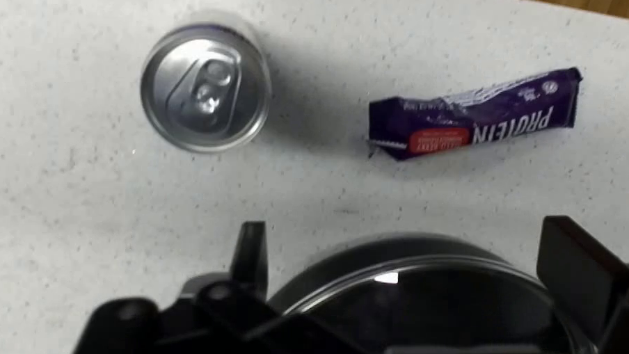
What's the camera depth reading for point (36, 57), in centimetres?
29.3 cm.
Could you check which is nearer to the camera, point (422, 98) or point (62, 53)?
Point (62, 53).
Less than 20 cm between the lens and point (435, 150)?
No.
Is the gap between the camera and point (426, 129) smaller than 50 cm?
Yes.
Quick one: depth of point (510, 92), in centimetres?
33.4 cm.
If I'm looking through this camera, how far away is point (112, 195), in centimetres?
33.0 cm.
